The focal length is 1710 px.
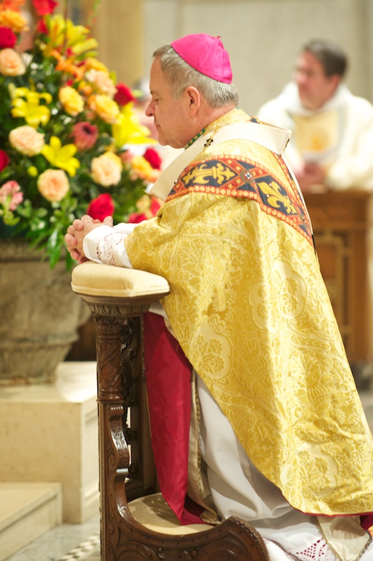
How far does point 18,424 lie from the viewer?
6478 mm

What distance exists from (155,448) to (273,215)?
660mm

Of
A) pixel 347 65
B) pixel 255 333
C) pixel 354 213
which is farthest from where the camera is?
pixel 347 65

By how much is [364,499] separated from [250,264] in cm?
65

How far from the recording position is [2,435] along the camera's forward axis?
21.4ft

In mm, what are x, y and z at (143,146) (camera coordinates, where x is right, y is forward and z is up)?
(-223, 8775, 690)

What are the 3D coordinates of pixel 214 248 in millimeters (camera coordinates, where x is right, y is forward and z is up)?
(68, 4164, 79)

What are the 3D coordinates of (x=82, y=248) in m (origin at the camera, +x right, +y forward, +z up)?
(-0.27, 4.40, 0.08)

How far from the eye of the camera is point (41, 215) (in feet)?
20.5

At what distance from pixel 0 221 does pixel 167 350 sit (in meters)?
2.17

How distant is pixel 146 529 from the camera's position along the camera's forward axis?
4.12m

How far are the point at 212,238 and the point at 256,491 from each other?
65 cm

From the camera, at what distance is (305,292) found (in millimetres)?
4292

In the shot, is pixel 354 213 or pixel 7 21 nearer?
pixel 7 21

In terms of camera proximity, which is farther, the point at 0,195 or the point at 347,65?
the point at 347,65

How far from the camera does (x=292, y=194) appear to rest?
4.48m

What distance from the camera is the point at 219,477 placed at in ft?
14.1

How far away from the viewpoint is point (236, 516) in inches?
164

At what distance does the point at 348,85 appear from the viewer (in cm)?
1692

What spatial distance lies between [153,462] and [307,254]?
33.0 inches

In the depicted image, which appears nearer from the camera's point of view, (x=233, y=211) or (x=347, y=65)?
(x=233, y=211)

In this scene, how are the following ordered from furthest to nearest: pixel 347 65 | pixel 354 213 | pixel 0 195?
pixel 347 65 > pixel 354 213 > pixel 0 195

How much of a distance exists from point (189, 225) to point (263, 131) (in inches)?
18.9
